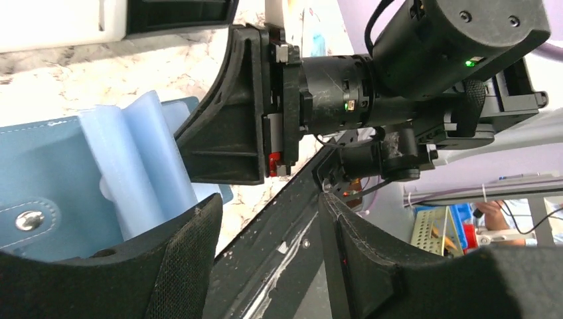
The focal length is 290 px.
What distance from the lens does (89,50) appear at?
0.20 meters

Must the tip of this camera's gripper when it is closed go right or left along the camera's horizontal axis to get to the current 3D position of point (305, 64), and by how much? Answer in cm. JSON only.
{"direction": "right", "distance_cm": 2.1}

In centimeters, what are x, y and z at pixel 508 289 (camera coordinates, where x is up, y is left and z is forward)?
(-1.4, -2.5, 3.1)

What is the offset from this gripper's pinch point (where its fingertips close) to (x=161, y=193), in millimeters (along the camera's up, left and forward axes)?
(0, 65, 20)

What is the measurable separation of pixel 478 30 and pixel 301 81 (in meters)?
0.10

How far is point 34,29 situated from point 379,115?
21.3 centimetres

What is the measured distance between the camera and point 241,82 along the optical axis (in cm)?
17.2

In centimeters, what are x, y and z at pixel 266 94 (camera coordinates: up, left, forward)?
(4.2, 1.1, 17.5)

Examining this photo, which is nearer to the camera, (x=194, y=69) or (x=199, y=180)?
(x=199, y=180)

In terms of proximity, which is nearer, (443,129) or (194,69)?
(443,129)

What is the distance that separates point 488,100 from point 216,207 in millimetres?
205

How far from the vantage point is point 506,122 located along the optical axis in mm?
222

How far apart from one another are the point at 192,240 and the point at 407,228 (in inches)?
29.51

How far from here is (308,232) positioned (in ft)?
1.25

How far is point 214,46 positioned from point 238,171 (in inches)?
6.56

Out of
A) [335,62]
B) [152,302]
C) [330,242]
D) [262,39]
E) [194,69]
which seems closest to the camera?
[152,302]

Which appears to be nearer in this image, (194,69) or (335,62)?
(335,62)

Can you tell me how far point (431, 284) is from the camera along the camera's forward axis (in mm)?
46

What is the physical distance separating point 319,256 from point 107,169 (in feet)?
1.00

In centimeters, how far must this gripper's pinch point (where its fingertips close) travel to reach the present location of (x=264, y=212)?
18.0

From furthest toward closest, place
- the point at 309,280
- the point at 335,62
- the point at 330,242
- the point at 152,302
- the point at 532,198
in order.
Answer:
the point at 532,198, the point at 309,280, the point at 335,62, the point at 330,242, the point at 152,302

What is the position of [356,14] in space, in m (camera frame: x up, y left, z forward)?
(0.331, -0.160, 0.637)

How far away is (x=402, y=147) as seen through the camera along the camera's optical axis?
1.311ft

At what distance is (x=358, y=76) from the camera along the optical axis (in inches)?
7.67

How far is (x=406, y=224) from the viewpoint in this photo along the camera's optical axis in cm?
74.3

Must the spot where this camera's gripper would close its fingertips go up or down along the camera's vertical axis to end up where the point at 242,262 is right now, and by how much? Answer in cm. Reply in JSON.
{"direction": "down", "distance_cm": 8.0}

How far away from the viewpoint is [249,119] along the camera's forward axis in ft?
0.62
